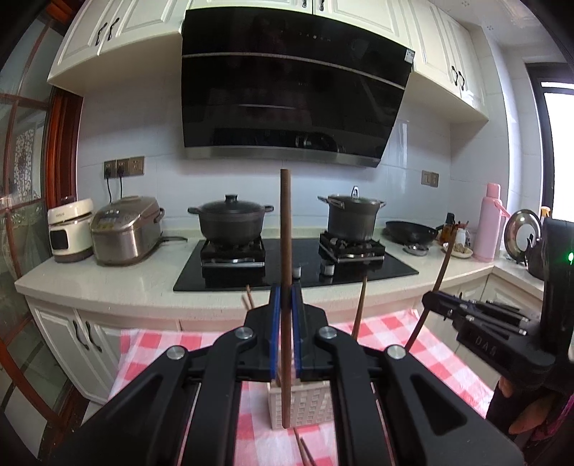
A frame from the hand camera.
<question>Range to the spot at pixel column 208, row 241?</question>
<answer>around 747 mm</answer>
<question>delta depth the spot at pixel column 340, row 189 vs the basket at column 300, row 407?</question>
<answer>around 848 mm</answer>
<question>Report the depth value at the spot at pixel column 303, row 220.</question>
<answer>around 1101 mm</answer>
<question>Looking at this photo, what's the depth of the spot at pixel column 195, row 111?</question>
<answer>around 692 mm</answer>
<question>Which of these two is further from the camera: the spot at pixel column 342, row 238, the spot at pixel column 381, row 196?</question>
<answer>the spot at pixel column 381, row 196</answer>
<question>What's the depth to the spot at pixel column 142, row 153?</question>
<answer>around 846 mm</answer>
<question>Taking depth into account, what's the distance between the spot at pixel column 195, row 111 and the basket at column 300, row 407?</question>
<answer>around 917 mm</answer>
